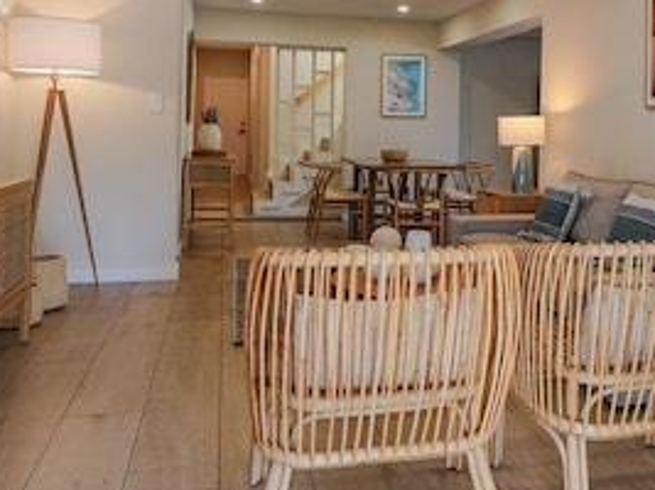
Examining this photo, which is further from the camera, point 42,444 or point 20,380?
point 20,380

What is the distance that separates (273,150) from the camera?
9111 millimetres

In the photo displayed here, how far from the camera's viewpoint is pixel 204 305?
4382 mm

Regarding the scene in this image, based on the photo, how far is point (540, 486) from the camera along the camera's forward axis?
2.18 metres

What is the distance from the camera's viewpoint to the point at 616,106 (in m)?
4.34

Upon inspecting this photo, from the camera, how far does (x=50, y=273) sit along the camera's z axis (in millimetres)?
4175

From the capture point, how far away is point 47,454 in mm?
2432

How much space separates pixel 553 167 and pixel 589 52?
0.95 metres

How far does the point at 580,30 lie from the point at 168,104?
9.49 ft

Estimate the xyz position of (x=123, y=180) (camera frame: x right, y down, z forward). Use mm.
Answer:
(-1365, -459, 4889)

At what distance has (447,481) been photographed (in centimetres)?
222

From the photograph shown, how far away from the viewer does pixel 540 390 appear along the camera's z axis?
1884 mm

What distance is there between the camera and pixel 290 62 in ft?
29.8

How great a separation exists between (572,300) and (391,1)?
5383 millimetres

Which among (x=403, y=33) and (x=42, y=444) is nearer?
(x=42, y=444)

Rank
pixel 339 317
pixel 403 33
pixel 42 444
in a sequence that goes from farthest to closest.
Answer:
pixel 403 33
pixel 42 444
pixel 339 317

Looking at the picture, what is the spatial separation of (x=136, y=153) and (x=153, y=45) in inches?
28.9

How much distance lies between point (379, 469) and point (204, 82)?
29.4ft

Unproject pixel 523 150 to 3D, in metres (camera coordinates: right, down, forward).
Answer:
(1.53, -0.74, 5.34)

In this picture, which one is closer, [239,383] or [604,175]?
[239,383]

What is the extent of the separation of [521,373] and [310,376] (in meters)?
0.65

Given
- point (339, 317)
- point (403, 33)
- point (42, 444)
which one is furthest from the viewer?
point (403, 33)

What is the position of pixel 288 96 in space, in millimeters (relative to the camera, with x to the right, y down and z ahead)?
(-489, -1947, 9095)
